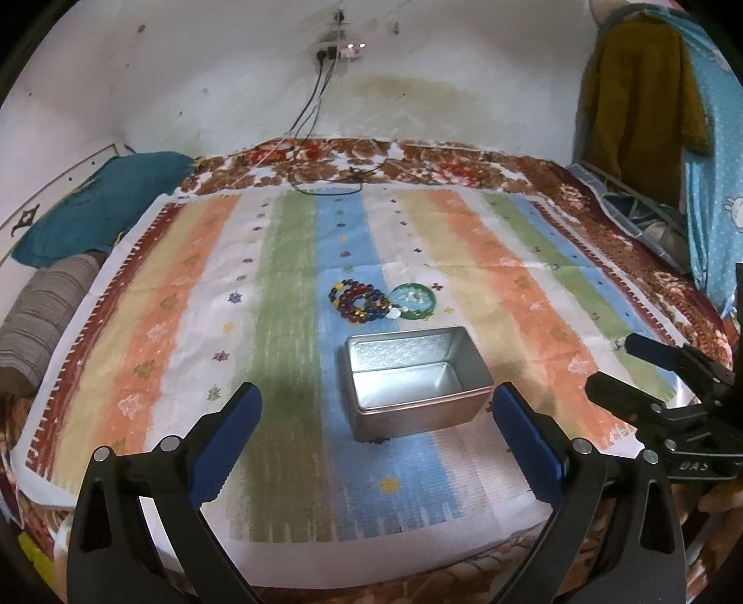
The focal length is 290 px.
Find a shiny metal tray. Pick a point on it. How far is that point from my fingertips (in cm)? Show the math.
Where the fingertips would meet: at (375, 381), depth: about 13.1 cm
Shiny metal tray: at (411, 382), depth: about 33.3 cm
Ahead = object depth - fingertip depth = 33.3 - 13.1 = 20.2 cm
Right of the fingertips: about 4.3 cm
Down from the fingertips: about 5.6 cm
Distance = sqrt(ahead^2 + right^2 + down^2) = sqrt(20.2^2 + 4.3^2 + 5.6^2) = 21.4 cm
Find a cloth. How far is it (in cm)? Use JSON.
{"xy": [153, 179], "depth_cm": 62.2}
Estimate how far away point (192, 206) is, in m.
0.655
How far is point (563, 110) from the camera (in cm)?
87.6
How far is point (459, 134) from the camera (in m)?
0.976
